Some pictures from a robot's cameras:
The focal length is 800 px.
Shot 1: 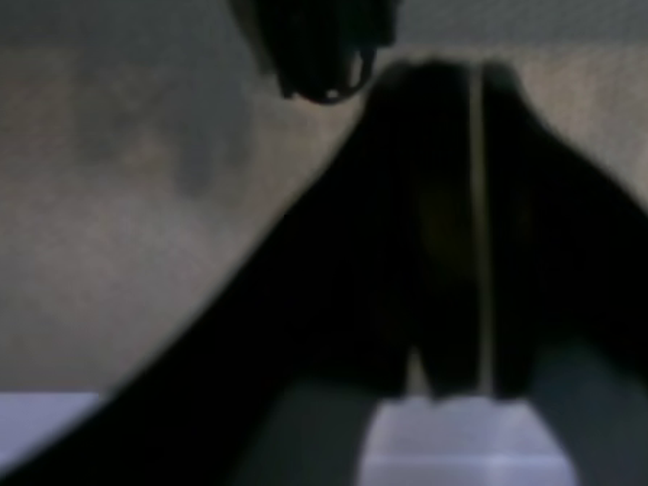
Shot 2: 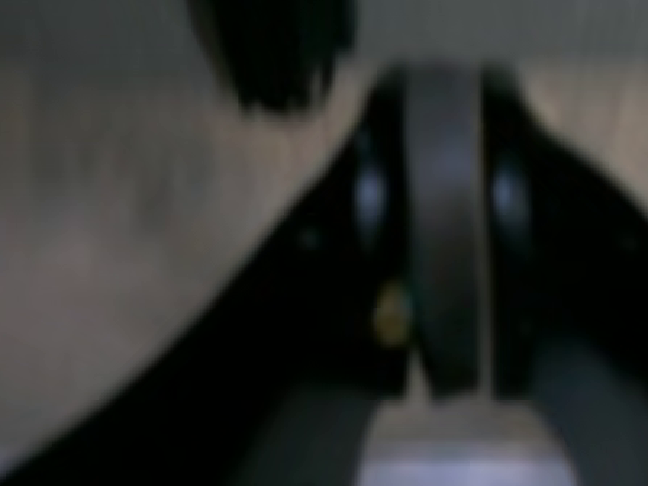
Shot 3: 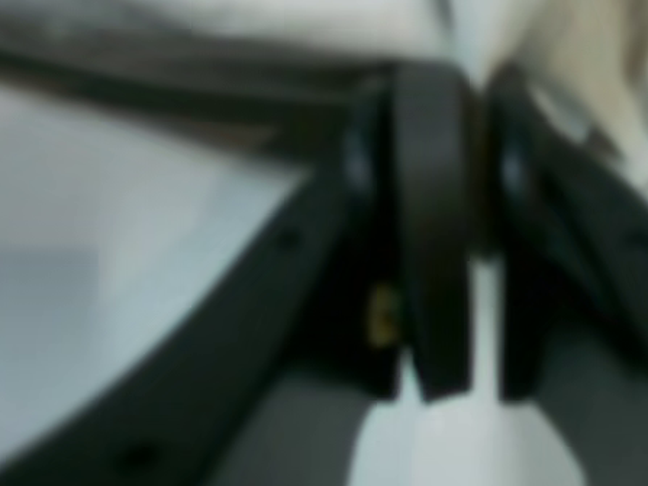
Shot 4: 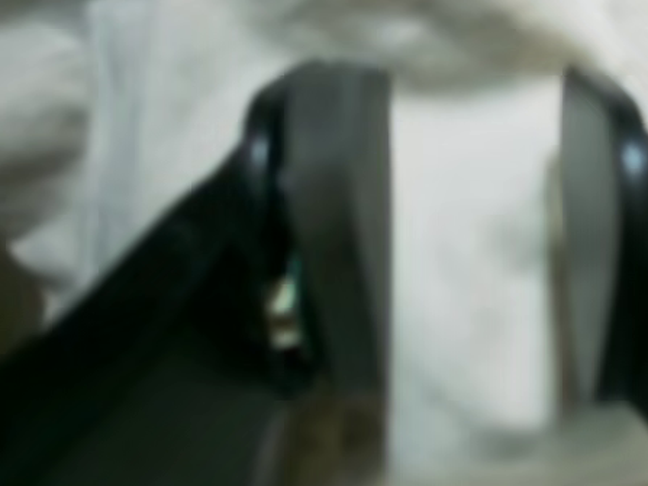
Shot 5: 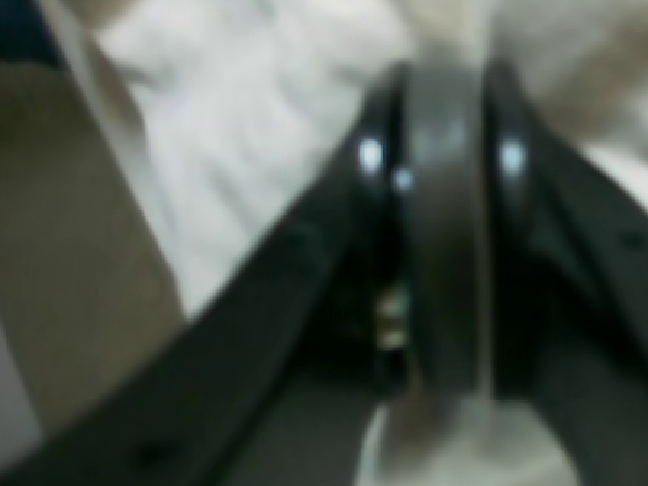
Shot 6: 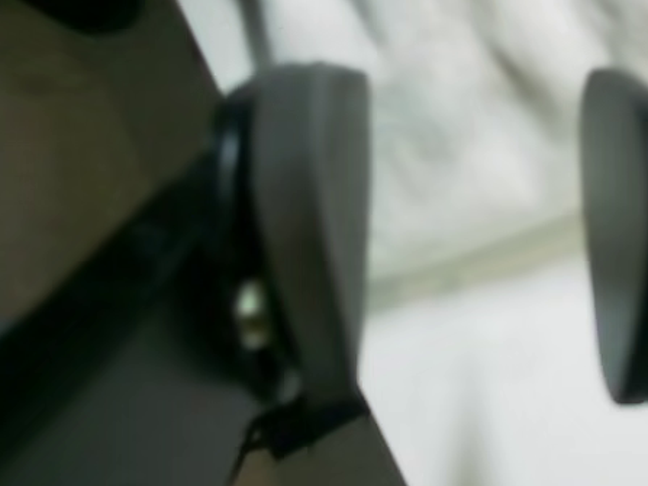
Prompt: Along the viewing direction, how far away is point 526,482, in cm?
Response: Somewhere near 18.4 cm.

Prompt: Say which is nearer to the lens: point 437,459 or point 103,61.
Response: Going with point 437,459.

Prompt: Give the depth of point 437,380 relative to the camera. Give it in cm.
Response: I'd say 19.1 cm.

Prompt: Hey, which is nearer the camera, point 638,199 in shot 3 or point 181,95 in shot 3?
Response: Point 638,199 in shot 3 is in front.

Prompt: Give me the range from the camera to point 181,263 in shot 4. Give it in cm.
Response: About 8.1 cm from the camera.

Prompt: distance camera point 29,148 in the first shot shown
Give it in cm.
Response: Somewhere near 85.5 cm.

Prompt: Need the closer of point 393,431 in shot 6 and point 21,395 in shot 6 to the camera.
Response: Point 21,395 in shot 6 is nearer.

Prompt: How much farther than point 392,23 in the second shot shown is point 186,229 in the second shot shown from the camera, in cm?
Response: The gap is 11.9 cm.

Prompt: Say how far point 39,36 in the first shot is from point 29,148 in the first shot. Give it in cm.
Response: Around 14.5 cm, point to point.

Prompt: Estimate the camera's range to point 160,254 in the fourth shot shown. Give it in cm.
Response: It's roughly 8.3 cm from the lens.

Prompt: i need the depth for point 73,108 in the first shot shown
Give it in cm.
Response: It's roughly 80.6 cm from the lens.

